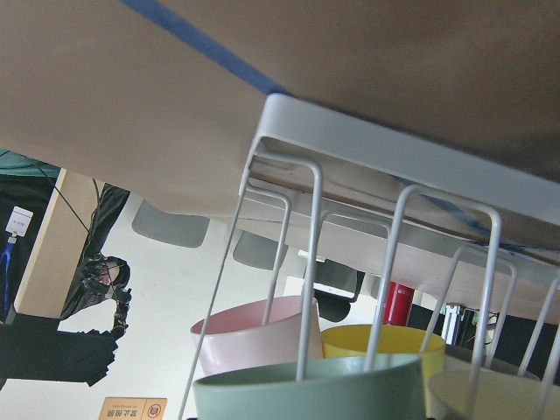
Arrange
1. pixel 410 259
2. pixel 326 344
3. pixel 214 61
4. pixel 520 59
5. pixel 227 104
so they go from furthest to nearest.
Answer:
pixel 410 259, pixel 326 344, pixel 227 104, pixel 214 61, pixel 520 59

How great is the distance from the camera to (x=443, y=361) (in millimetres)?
228

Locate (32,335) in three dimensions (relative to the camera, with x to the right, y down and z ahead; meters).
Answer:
(-0.600, 0.298, 0.982)

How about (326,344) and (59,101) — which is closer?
(59,101)

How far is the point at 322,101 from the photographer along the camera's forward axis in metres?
0.128

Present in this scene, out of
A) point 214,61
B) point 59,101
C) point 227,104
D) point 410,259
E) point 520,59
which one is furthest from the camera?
point 410,259

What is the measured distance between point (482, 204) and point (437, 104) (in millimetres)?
67

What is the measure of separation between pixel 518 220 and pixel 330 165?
0.313ft

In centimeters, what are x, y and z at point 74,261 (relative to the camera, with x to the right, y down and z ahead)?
(-52.4, 12.4, 103.7)

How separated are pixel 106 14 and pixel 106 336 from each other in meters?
1.173

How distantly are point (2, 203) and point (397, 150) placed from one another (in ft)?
4.636

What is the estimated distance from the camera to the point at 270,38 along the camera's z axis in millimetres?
102

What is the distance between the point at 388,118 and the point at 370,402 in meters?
0.089

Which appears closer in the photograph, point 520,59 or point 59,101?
point 520,59

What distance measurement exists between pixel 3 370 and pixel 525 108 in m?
1.167

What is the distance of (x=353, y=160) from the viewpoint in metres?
0.130

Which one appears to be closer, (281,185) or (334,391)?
(334,391)

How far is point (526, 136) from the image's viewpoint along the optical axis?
0.382 feet

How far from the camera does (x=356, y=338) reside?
0.895 ft

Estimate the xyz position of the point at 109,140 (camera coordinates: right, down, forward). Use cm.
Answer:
(-10.9, -4.6, 26.0)

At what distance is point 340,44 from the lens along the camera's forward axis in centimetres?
9.6

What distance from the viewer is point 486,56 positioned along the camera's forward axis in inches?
3.43

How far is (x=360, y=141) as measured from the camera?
131 millimetres
